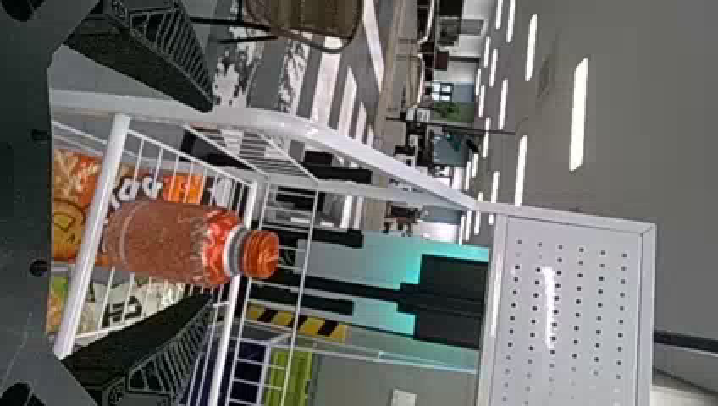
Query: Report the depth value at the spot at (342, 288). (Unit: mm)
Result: approx. 1349 mm
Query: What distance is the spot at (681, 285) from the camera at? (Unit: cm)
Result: approx. 219.0 cm
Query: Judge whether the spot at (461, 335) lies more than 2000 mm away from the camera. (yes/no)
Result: no
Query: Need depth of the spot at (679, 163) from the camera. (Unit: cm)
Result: approx. 238.9 cm
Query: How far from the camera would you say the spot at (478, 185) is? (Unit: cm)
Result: approx. 868.6 cm
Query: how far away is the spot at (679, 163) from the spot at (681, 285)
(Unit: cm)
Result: approx. 80.1 cm
